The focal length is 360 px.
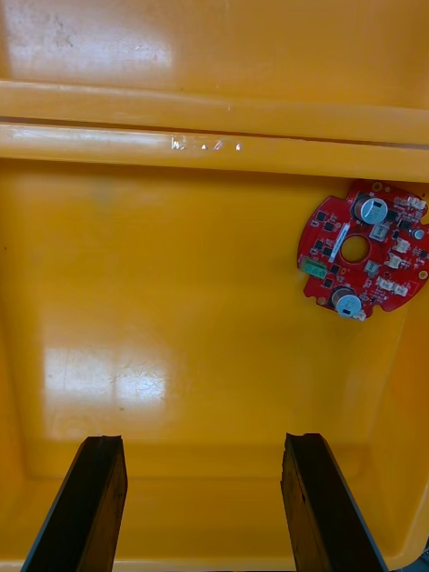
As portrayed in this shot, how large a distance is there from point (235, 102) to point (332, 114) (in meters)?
0.04

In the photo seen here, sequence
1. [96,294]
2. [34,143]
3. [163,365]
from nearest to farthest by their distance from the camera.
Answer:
[34,143]
[96,294]
[163,365]

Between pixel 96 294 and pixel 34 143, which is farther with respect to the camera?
pixel 96 294

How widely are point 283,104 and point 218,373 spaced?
0.646 ft

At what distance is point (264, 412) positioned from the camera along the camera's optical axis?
0.30 meters

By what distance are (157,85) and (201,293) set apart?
13.4 cm

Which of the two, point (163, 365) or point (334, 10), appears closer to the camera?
point (334, 10)

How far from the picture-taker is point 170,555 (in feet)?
0.91

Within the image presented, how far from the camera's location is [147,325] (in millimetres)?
261

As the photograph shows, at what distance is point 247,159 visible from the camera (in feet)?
0.53

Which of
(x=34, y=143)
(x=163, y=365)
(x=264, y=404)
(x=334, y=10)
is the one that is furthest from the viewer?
(x=264, y=404)

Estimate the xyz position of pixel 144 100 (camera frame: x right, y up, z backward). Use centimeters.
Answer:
(-3.0, 8.0, -15.0)

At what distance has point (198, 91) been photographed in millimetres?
207

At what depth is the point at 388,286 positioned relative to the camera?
244mm

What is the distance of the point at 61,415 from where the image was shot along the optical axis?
0.942 ft

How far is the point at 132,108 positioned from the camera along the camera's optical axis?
5.95 inches

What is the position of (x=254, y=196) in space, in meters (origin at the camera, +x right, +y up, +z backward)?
(0.026, 0.058, -0.231)

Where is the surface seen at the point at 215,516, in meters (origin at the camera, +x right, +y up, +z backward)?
(0.001, -0.193, -0.302)

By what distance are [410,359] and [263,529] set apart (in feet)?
0.60

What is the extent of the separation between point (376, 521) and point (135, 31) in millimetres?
396

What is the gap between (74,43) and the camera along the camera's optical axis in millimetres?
193

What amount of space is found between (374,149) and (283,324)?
0.14 metres

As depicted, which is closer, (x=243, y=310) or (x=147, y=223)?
(x=147, y=223)
